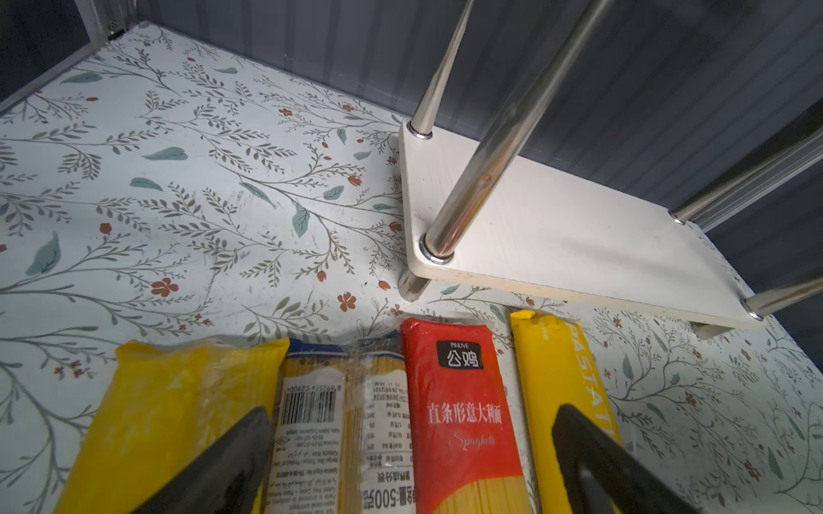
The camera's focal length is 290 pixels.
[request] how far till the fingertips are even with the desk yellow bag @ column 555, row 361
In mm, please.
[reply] Around 131mm.
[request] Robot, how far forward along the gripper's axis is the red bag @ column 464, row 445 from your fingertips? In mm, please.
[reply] Around 54mm.
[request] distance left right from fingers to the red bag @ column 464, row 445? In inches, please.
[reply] Right: 1.4in.
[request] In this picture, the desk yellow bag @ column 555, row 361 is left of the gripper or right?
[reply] Right.
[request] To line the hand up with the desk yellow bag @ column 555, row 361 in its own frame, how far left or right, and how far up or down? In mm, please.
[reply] Right: 132mm and down: 108mm.
